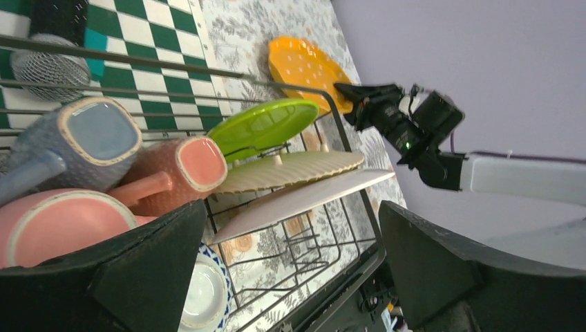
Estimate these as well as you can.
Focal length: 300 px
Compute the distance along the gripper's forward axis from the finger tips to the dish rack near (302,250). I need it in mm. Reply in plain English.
The gripper's remaining advance to be level with the dish rack near (302,250) is 117 millimeters.
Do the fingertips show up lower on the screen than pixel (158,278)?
No.
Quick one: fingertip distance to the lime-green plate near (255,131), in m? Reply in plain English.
The distance separating the lime-green plate near (255,131) from the fingertips is 0.175 meters.
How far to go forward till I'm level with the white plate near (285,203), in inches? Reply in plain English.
For the fingertips to be even with the white plate near (285,203), the arm must advance 2.2 inches.
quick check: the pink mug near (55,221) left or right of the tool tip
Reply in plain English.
Horizontally, the pink mug near (55,221) is offset from the gripper to the left.
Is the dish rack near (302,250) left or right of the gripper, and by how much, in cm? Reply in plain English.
The off-center distance of the dish rack near (302,250) from the gripper centerline is 1.4 centimeters to the right.
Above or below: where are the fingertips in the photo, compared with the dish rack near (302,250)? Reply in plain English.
The fingertips appear above the dish rack near (302,250) in the photo.
